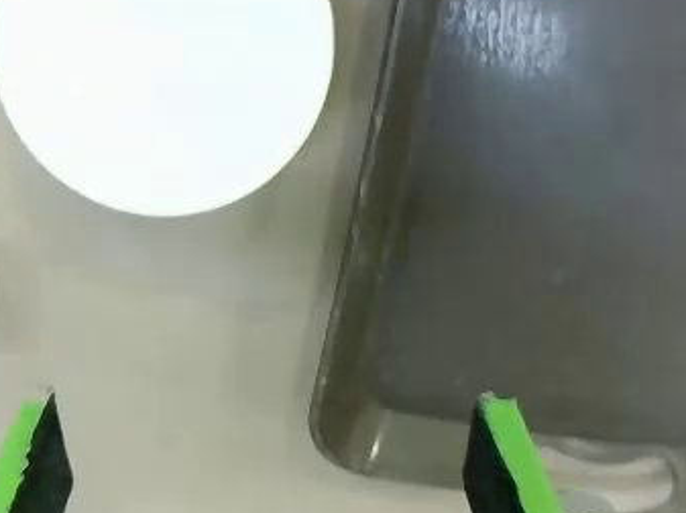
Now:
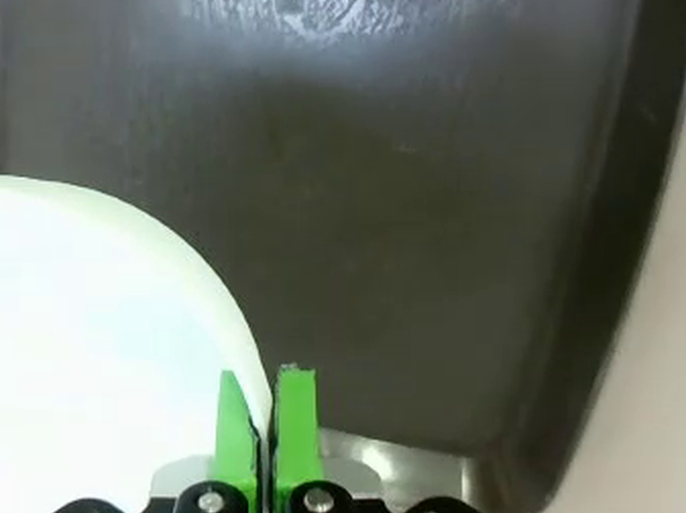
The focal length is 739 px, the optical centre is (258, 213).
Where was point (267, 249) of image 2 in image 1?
[614, 274]
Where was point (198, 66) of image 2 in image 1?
[588, 94]
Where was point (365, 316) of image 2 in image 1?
[681, 332]
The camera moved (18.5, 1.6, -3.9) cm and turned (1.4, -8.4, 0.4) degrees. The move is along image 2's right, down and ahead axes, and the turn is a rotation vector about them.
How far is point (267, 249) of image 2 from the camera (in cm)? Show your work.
Match in image 1: (614, 274)
Lens distortion: too large to triangulate
Estimated depth ≈ 29.8 cm
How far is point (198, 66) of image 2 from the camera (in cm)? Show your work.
Match in image 1: (588, 94)
Lens distortion: too large to triangulate
Estimated depth ≈ 28.0 cm
